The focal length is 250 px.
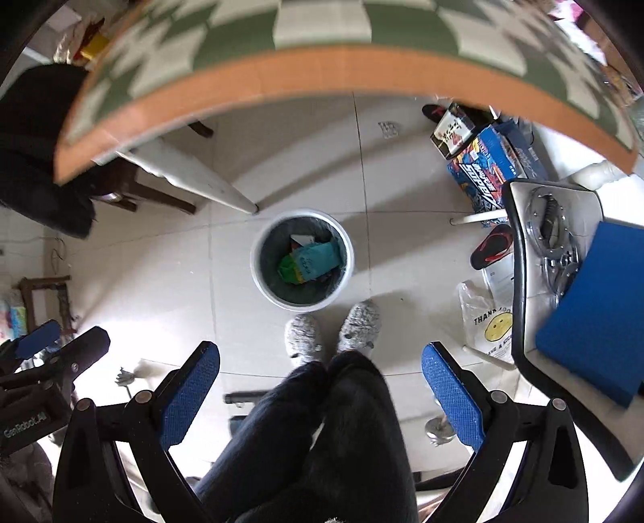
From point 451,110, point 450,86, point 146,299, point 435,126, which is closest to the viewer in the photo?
point 450,86

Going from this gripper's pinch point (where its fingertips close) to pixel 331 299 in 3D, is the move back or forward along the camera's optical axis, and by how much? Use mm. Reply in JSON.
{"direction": "forward", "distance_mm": 454}

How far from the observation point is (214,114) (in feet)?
2.872

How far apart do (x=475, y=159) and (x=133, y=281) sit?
146.3cm

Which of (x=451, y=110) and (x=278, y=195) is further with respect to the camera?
(x=278, y=195)

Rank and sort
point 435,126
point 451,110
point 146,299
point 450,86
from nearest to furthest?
point 450,86, point 451,110, point 435,126, point 146,299

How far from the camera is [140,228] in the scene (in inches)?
36.24

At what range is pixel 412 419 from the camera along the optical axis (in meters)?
0.833

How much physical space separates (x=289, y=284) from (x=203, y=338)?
0.485m

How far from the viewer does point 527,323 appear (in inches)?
15.18

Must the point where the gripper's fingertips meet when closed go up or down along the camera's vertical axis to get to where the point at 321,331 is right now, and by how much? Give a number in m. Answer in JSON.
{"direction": "down", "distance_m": 0.165}

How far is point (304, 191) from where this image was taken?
849 millimetres

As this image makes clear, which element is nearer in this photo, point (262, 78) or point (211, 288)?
point (262, 78)

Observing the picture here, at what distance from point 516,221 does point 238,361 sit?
39.00 inches

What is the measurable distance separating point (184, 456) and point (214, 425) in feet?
1.359

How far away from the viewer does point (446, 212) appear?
80.5 cm

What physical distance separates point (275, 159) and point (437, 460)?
150.2 centimetres

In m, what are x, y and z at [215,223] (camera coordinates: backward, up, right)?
(-0.883, 0.195, -0.403)

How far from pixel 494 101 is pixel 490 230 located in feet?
2.701

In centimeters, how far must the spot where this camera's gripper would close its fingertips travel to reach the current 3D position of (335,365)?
60.9

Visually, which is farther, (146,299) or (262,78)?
(146,299)

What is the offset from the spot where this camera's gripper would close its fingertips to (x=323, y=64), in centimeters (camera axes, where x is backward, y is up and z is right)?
(-0.4, 19.0, 0.1)

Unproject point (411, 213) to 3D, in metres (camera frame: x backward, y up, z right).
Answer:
(-0.818, 0.215, 0.322)

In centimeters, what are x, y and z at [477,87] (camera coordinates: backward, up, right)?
(-13.1, 15.6, 13.2)

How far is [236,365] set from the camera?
890 millimetres

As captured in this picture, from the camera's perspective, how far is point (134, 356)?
94.7cm

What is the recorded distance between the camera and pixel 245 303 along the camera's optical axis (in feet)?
2.885
